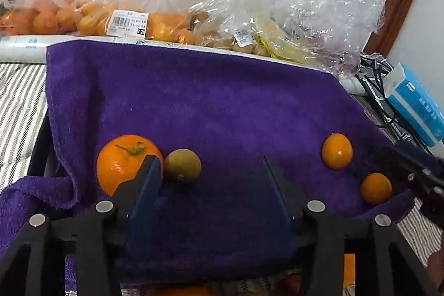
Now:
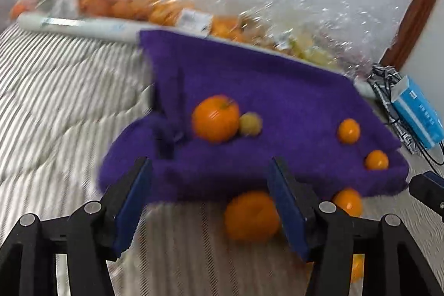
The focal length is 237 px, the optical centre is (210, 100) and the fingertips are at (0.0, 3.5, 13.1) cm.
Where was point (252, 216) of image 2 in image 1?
out of view
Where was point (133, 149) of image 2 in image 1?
[8, 226]
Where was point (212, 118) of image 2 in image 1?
[117, 171]
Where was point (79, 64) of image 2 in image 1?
out of view
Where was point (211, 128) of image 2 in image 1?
[117, 185]
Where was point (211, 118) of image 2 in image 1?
[116, 170]
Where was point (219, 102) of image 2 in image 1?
[127, 147]
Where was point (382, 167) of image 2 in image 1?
[384, 195]
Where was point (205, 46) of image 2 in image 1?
[133, 55]
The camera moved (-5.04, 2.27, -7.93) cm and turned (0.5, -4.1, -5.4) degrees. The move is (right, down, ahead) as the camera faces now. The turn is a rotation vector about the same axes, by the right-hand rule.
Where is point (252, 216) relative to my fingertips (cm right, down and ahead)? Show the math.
In image 1: out of view, so can't triangulate
Depth ~ 15.0 cm
Right of the camera ~ 3.0 cm
Down from the camera ~ 8.1 cm
From the fingertips = (right, down, depth) - fingertips = (3.0, 8.1, 15.0) - (0.0, 3.5, 13.1) = (3.0, 4.6, 1.9) cm
Between the fingers? no
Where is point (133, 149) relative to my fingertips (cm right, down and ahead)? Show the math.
In image 1: (8, 226)
Lens distortion: too large to triangulate
Depth ~ 15.9 cm
Right of the camera ~ -5.4 cm
Down from the camera ~ 3.4 cm
From the fingertips = (right, down, depth) - fingertips = (-5.4, 3.4, 15.9) - (0.0, 3.5, 13.1) = (-5.4, -0.1, 2.8) cm
Between the fingers? no
